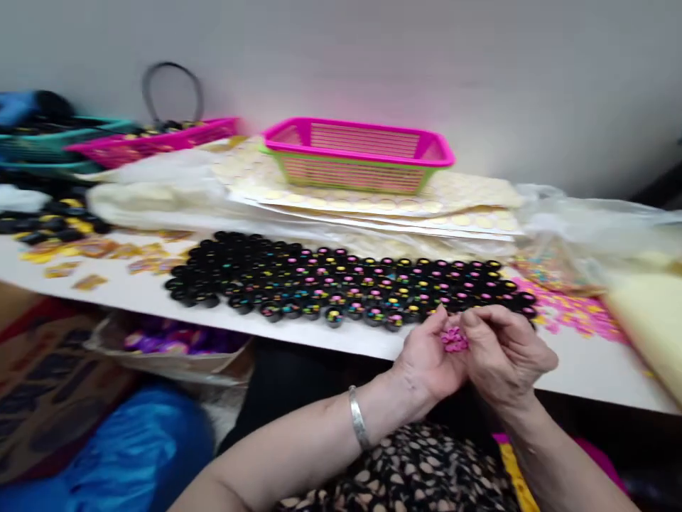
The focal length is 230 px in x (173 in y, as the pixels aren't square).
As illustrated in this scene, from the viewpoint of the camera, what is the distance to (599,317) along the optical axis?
355 mm

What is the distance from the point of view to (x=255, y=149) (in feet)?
1.649

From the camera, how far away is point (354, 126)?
0.526 m

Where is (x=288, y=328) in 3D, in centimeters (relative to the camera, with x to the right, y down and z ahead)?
(-8.1, 15.1, 36.1)

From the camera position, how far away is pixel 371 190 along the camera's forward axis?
458mm

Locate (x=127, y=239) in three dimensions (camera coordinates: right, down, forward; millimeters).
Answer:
(-473, -50, 528)

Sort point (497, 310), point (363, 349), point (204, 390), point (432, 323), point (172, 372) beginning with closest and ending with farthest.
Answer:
point (497, 310)
point (432, 323)
point (363, 349)
point (172, 372)
point (204, 390)

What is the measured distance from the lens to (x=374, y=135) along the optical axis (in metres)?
0.535

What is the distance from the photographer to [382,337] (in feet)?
1.124

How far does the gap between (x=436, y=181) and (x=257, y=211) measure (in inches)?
15.47

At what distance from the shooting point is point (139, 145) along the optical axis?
19.37 inches

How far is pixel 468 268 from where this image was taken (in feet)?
1.357

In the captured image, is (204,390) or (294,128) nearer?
(294,128)

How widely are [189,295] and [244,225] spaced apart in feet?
0.662

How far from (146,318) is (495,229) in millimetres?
796

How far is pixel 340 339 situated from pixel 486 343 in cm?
21.0

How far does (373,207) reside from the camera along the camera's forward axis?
1.392 feet

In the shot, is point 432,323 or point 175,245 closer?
point 432,323

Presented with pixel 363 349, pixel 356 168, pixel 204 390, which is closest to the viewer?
pixel 363 349

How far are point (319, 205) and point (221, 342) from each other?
431mm

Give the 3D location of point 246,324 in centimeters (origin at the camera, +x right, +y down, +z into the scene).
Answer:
(-15.0, 14.4, 37.1)

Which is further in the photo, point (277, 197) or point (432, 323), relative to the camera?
point (277, 197)

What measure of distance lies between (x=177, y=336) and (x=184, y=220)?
335 mm
